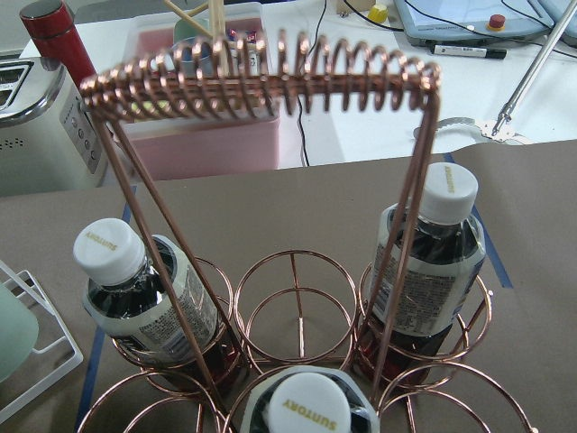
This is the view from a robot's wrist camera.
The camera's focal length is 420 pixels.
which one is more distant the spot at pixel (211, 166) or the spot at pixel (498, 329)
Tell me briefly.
That's the spot at pixel (211, 166).
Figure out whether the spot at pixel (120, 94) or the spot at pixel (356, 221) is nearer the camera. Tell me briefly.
The spot at pixel (120, 94), I think.
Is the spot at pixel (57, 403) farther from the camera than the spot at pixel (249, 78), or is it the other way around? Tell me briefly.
The spot at pixel (57, 403) lies farther out.
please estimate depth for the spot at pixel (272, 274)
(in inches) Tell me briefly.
I'd say 17.3 inches.
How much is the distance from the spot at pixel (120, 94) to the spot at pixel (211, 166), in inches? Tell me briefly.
The distance is about 21.8 inches.
